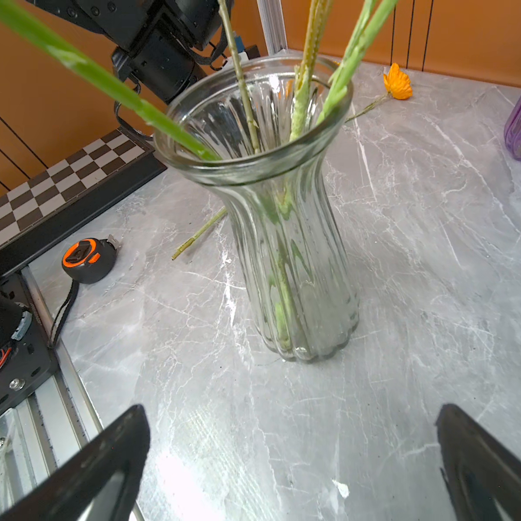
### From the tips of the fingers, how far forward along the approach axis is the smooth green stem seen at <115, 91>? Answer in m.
About 0.028 meters.

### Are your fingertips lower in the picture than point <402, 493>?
No.

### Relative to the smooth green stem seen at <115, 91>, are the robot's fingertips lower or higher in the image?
Lower.

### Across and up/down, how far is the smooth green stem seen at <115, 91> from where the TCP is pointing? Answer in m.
Left by 0.046 meters and up by 0.088 meters.

